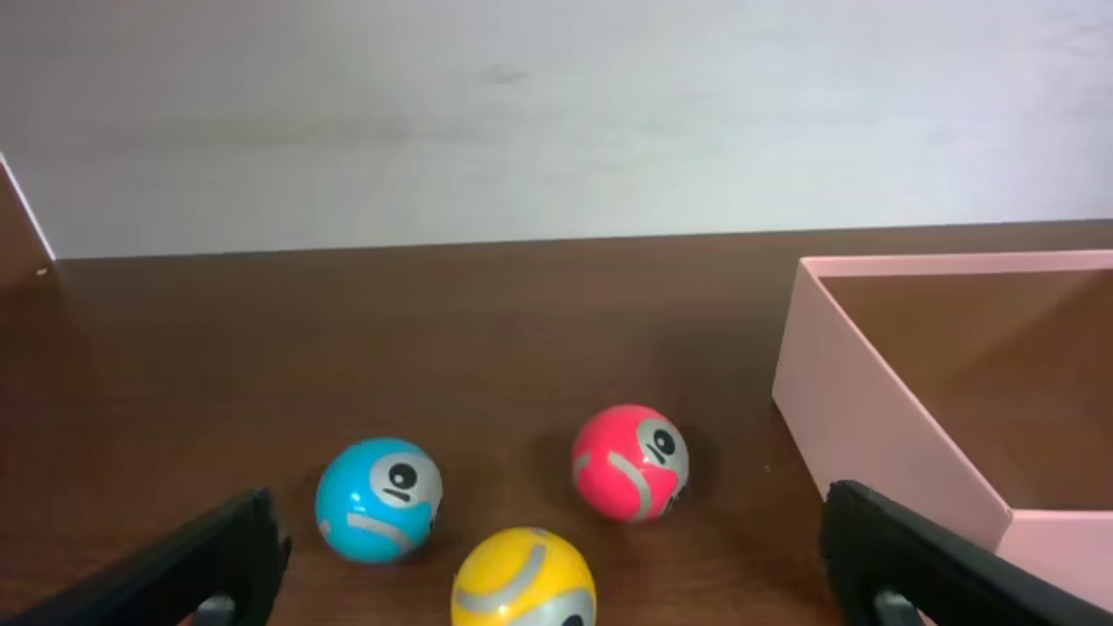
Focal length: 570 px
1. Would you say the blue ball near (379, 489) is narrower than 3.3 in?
Yes
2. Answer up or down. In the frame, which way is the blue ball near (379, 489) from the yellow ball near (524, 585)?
Up
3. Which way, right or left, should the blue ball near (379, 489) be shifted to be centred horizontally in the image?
Right
